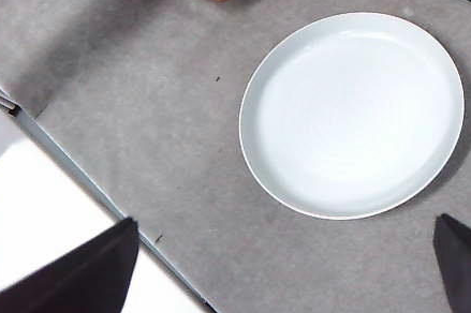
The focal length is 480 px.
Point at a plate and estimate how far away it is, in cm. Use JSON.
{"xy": [353, 106], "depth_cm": 40.7}
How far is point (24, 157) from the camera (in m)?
0.513
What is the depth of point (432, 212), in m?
0.355
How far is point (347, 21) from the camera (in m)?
0.433
